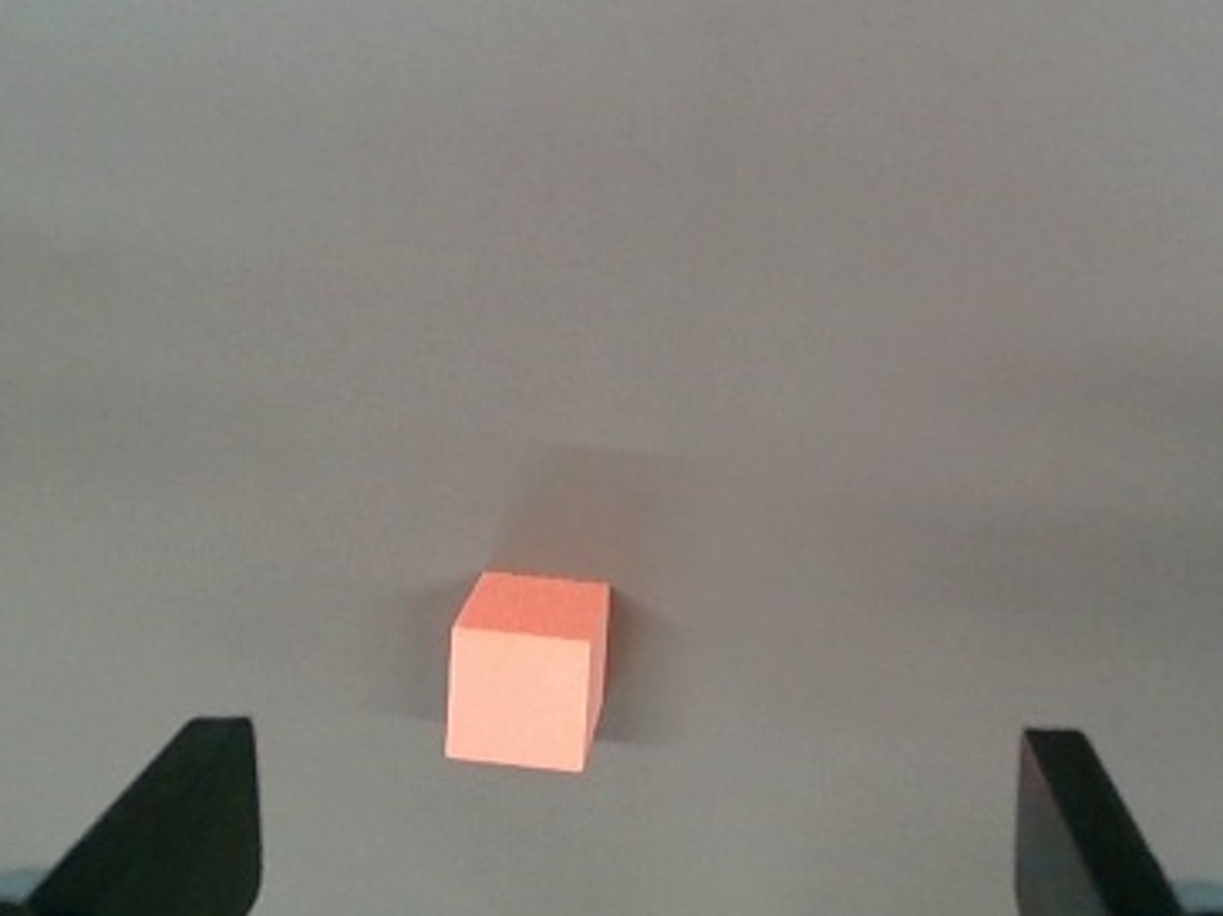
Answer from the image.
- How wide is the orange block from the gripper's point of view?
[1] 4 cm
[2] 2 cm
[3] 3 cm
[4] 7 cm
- [4]
